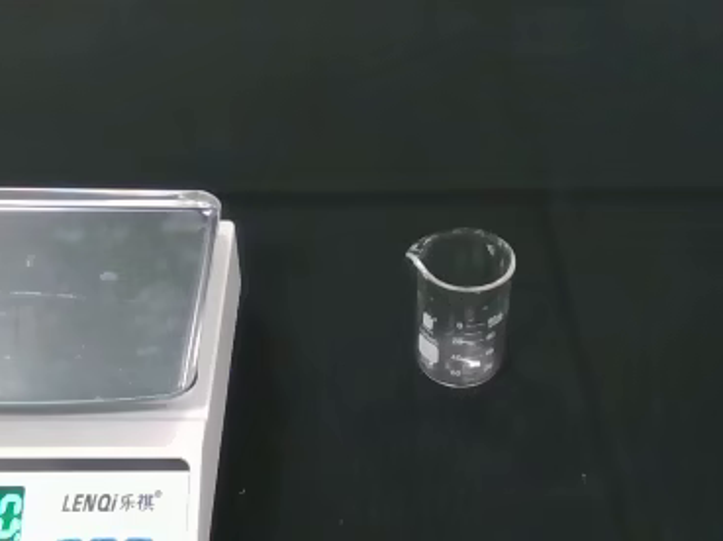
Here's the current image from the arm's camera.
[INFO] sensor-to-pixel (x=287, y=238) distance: 77.3 cm
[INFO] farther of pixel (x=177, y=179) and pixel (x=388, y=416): pixel (x=177, y=179)
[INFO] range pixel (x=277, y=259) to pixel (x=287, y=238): 2.2 cm
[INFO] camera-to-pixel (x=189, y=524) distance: 55.6 cm
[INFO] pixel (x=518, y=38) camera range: 96.5 cm
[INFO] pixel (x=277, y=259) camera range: 75.6 cm
